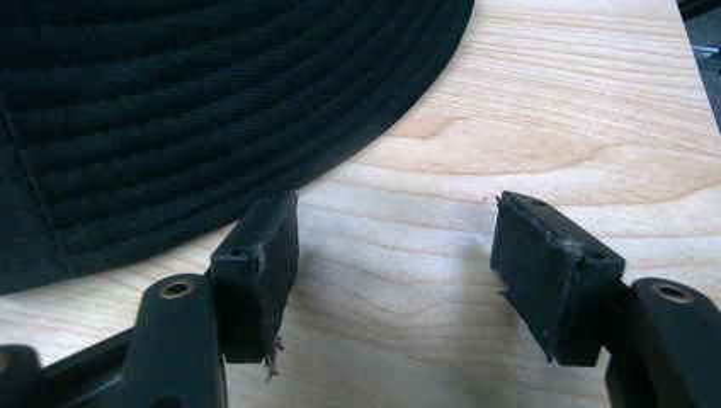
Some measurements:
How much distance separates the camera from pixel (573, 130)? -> 0.134m.
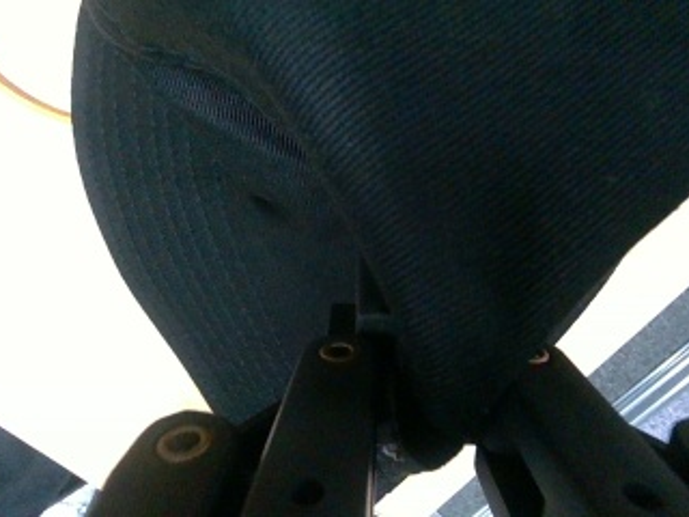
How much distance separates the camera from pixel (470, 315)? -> 0.071m.
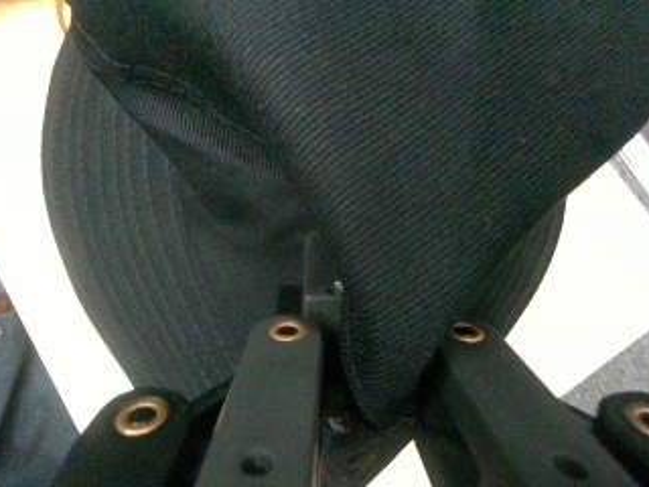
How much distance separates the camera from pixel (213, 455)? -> 0.051m.
